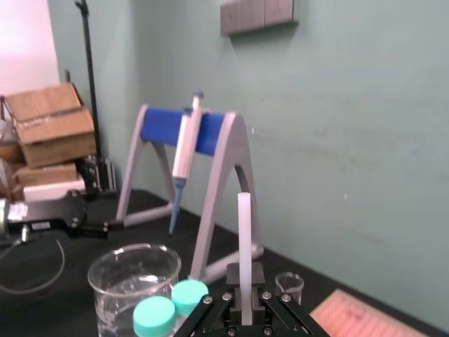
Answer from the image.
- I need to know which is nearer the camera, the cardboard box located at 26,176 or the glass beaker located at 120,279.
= glass beaker
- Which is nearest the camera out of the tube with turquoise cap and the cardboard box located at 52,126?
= tube with turquoise cap
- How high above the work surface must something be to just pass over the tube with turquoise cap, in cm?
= 26.8
